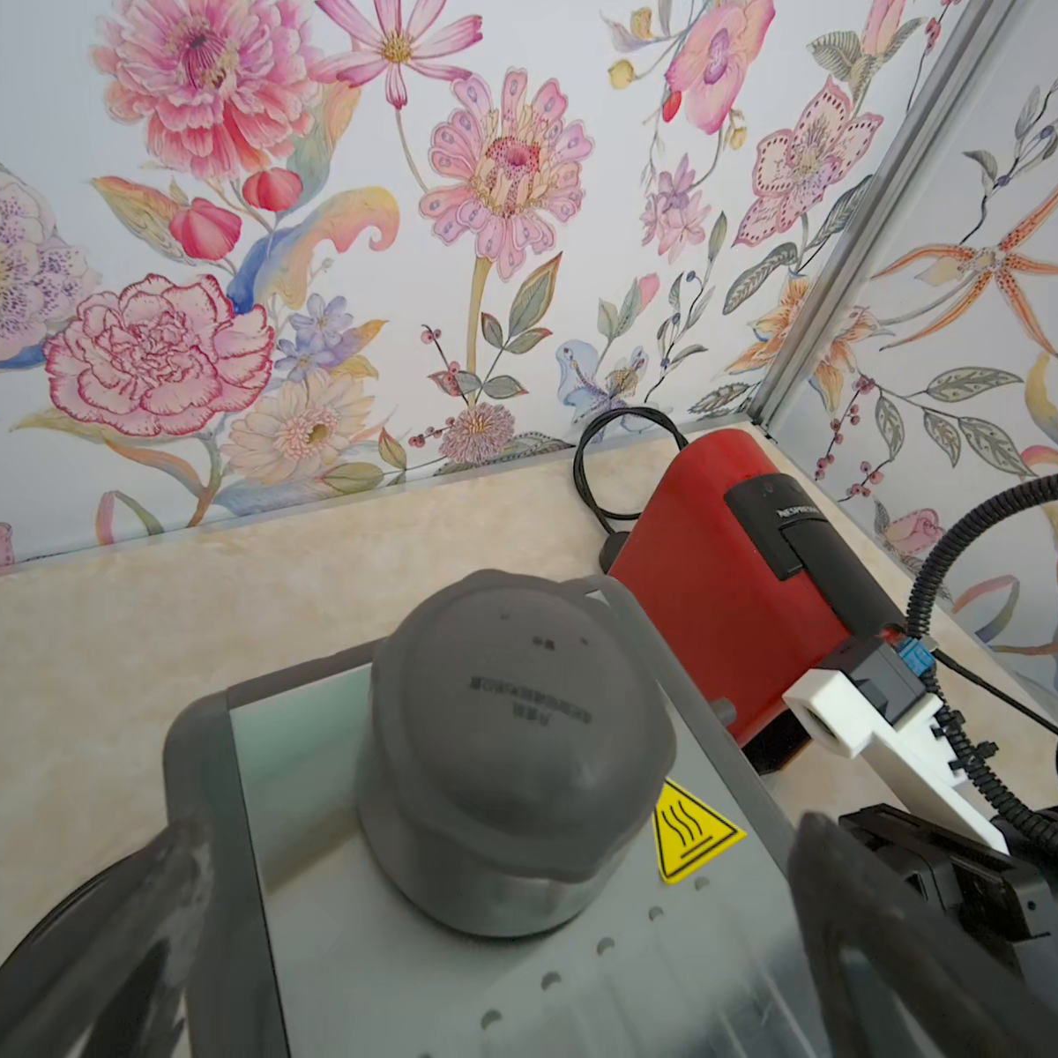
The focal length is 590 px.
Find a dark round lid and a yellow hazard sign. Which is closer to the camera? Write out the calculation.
Dark round lid: pixel (526, 743), depth ~ 12.3 cm
Yellow hazard sign: pixel (691, 831), depth ~ 16.8 cm
Comparison: 12.3 < 16.8
Closer to the camera: dark round lid
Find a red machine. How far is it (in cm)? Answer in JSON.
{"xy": [756, 592], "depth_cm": 37.6}
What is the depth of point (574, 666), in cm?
13.4
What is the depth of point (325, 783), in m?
0.16
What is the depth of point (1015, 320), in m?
0.61
